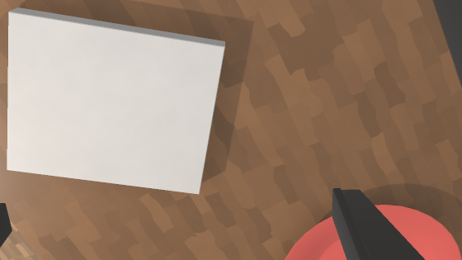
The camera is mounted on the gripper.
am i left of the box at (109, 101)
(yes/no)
no
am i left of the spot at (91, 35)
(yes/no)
no
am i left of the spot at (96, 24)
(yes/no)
no
